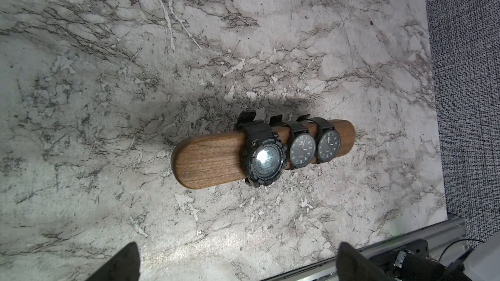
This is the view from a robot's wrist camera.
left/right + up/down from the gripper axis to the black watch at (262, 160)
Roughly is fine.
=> right 30 millimeters, down 25 millimeters
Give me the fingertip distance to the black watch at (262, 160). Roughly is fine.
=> 121 millimeters
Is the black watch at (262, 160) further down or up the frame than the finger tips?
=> up
